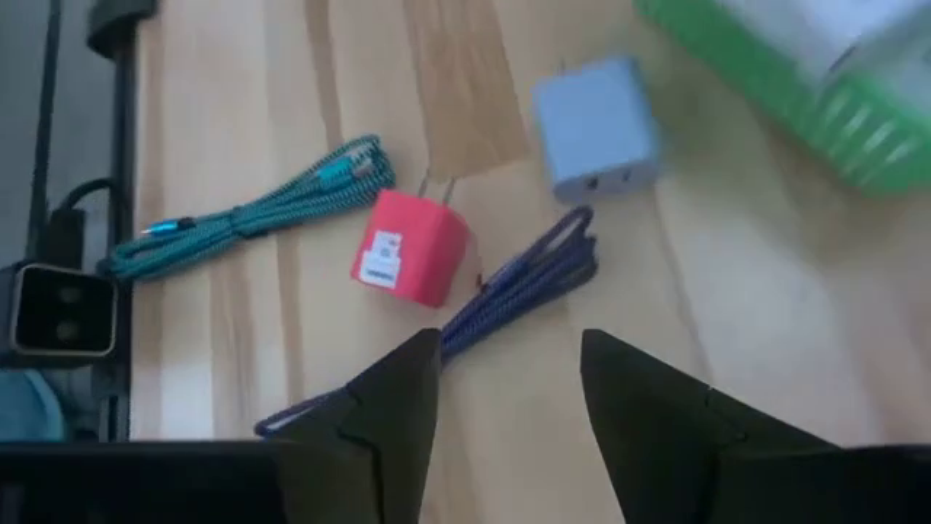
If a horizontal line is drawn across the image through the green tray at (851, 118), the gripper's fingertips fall below it.
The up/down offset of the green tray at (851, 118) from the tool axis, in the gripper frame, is 5 cm up.
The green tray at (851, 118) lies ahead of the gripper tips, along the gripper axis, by 5 cm.
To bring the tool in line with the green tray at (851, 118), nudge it right.
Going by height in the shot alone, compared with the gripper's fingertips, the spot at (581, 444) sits lower.
